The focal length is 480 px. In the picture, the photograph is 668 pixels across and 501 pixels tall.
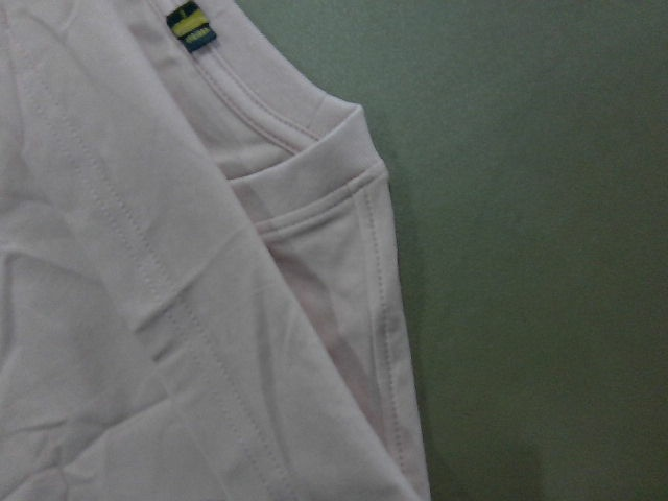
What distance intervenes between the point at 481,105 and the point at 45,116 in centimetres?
14.7

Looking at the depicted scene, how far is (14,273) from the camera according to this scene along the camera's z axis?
164 mm

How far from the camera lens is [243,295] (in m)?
0.16

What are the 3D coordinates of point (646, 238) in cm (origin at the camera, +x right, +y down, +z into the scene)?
(9.9, -0.3, 15.3)

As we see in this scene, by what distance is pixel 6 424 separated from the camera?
0.16 meters

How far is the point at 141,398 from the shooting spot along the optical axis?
15.8 centimetres

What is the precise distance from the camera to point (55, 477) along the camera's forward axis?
0.16m

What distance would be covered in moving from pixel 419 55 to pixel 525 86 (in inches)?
1.44

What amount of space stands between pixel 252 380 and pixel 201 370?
0.02m

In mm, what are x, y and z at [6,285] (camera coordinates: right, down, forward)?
(-112, 12, 164)

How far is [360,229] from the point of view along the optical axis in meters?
0.16

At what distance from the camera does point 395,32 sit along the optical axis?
163 mm

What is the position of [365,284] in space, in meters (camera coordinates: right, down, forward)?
(0.010, 0.012, 0.157)

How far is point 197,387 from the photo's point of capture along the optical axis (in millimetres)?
157

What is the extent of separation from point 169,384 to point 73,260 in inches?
2.09

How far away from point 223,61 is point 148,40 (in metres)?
0.03

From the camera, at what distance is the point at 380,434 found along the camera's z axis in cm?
15.5

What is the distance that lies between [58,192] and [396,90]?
11.9 centimetres
